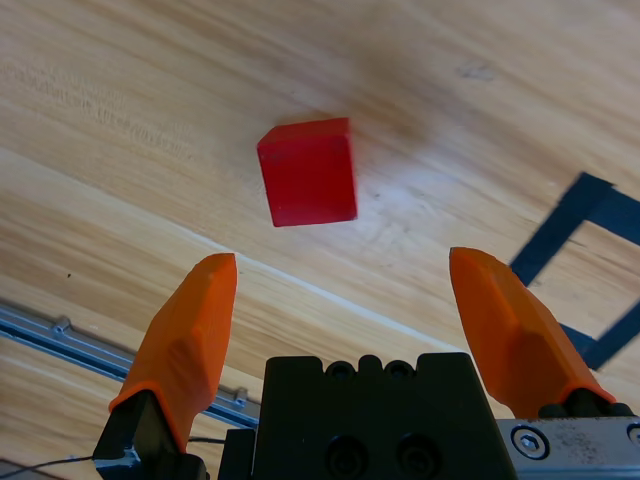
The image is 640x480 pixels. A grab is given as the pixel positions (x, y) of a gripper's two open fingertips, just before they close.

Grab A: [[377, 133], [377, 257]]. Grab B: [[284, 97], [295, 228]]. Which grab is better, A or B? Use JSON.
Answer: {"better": "B", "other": "slips"}

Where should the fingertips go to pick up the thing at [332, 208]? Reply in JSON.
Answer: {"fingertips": [[254, 172], [378, 158]]}

